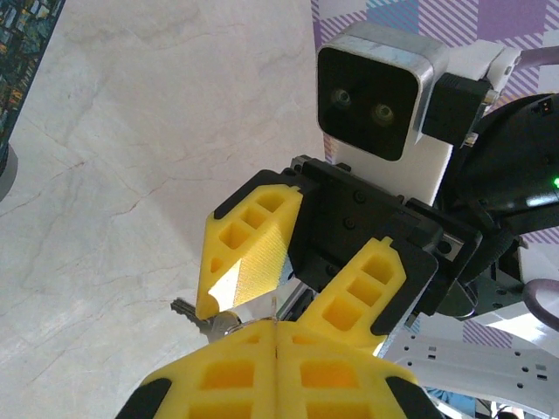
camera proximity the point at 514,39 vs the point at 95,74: point at 95,74
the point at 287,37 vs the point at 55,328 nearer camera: point at 55,328
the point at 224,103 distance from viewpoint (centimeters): 38.2
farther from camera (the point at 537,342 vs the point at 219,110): point at 219,110
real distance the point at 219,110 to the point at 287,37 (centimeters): 21.7
